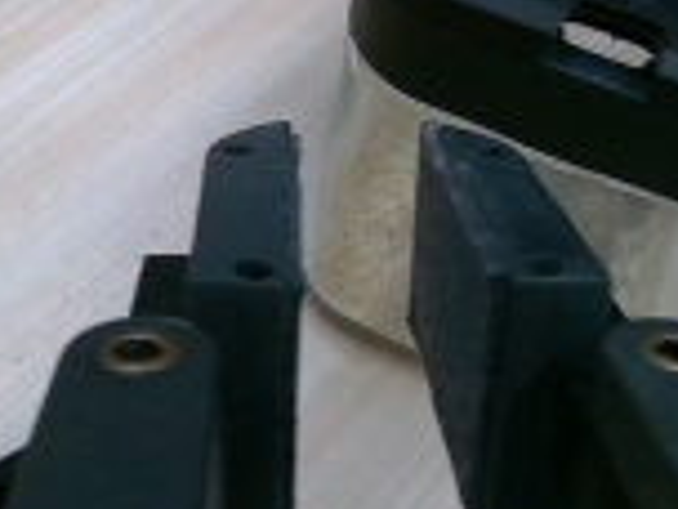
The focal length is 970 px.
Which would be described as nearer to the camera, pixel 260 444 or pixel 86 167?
pixel 260 444

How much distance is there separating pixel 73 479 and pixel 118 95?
17.0cm

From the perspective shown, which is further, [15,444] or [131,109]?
[131,109]

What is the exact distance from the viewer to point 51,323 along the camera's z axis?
0.184 metres

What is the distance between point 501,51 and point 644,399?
6.4cm

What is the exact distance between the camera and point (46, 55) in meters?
0.224

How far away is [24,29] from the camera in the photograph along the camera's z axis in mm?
228

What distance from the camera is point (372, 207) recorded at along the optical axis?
0.533 feet

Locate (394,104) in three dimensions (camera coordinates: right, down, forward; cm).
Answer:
(0.8, -2.2, 13.9)

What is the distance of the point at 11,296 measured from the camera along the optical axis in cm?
18.6

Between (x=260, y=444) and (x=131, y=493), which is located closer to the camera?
(x=131, y=493)

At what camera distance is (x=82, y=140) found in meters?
0.211

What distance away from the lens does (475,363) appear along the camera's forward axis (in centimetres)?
8.6

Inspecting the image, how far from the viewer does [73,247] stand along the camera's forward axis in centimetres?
19.5

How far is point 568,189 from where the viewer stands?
135 millimetres

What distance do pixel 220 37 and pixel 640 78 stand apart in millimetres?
135

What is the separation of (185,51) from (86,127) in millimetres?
34

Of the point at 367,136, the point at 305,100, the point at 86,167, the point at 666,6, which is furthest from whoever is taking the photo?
the point at 305,100

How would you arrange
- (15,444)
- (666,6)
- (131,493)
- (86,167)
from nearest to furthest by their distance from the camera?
(131,493), (666,6), (15,444), (86,167)

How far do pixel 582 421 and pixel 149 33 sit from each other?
179 millimetres

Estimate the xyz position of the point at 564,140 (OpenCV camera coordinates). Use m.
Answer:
(0.030, -0.015, 0.130)

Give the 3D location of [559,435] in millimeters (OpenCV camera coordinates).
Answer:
(19, 15, 84)

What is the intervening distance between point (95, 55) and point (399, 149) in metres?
0.109
